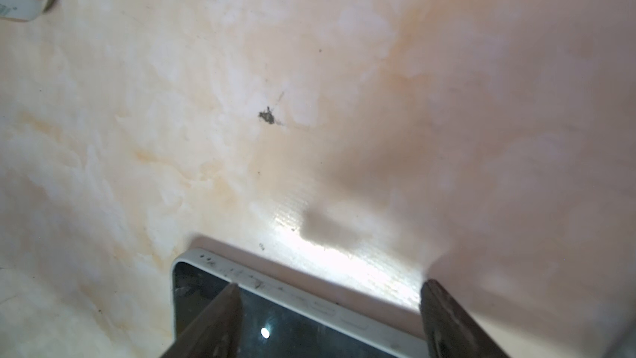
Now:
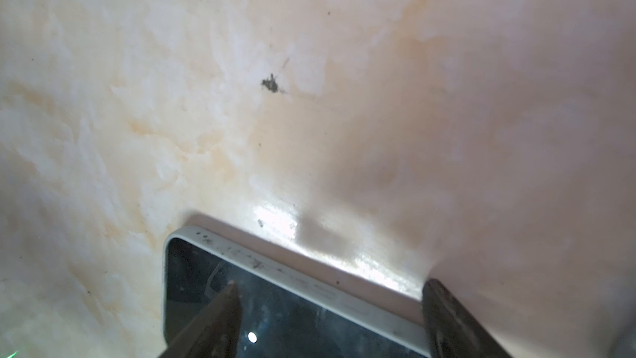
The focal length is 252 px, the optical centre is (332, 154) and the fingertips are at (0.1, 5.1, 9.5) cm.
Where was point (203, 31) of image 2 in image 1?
[201, 66]
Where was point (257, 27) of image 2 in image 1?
[253, 63]
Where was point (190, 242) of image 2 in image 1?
[195, 266]
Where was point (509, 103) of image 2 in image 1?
[492, 135]
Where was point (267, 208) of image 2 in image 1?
[268, 232]
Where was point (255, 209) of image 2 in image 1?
[256, 233]
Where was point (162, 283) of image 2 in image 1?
[171, 304]
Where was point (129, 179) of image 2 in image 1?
[136, 204]
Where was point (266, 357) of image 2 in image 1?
out of view
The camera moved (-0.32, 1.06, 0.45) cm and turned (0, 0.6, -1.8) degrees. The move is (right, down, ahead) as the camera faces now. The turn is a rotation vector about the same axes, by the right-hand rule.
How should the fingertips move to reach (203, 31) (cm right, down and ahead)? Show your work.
In image 1: (201, 66)
Lens distortion: small
Without the rotation = (201, 66) rotated by (0, -0.6, 1.8) degrees = (200, 61)
Shift in y = 61 - 31 = 30 px
Pixels from centre = 61 - 154 = -93 px
Depth = (focal length · move down - pixels from centre · move ahead) / shift = (252 · 1.06 - (-93) · 0.45) / 30 = (267.12 - (-41.85)) / 30 = 308.97 / 30 = 10.3 cm
Right of the camera ≈ -5.3 cm
Down from the camera ≈ -4.7 cm
Offset = (right, down, depth) - fingertips = (-5.3, -4.7, 10.3) - (0.1, 5.1, 9.5) = (-5.4, -9.8, 0.8) cm
Is that point where the fingertips would close? no
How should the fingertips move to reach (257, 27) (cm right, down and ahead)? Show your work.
In image 1: (253, 63)
Lens distortion: small
Without the rotation = (253, 63) rotated by (0, -0.6, 1.8) degrees = (253, 60)
Shift in y = 60 - 27 = 33 px
Pixels from centre = 60 - 154 = -94 px
Depth = (focal length · move down - pixels from centre · move ahead) / shift = (252 · 1.06 - (-94) · 0.45) / 33 = (267.12 - (-42.3)) / 33 = 309.42 / 33 = 9.4 cm
Right of the camera ≈ -2.8 cm
Down from the camera ≈ -4.4 cm
Offset = (right, down, depth) - fingertips = (-2.8, -4.4, 9.4) - (0.1, 5.1, 9.5) = (-2.9, -9.5, -0.1) cm
Is that point where the fingertips would close? no
